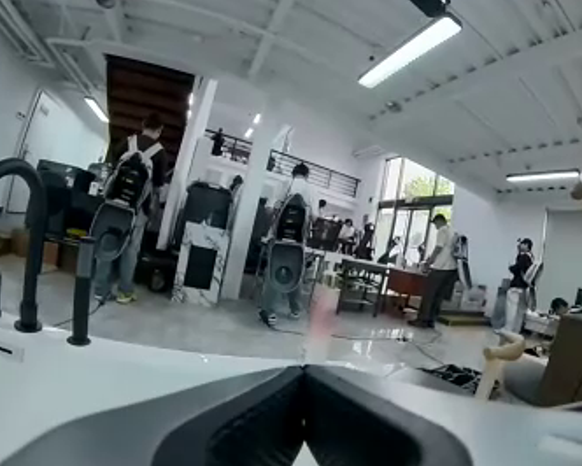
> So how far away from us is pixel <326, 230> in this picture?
Approx. 402.7 centimeters.
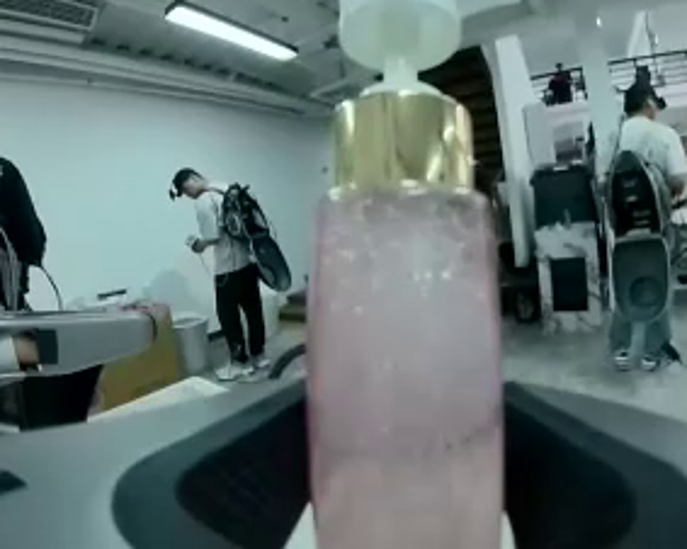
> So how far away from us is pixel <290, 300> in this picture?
Approx. 461.0 centimeters.
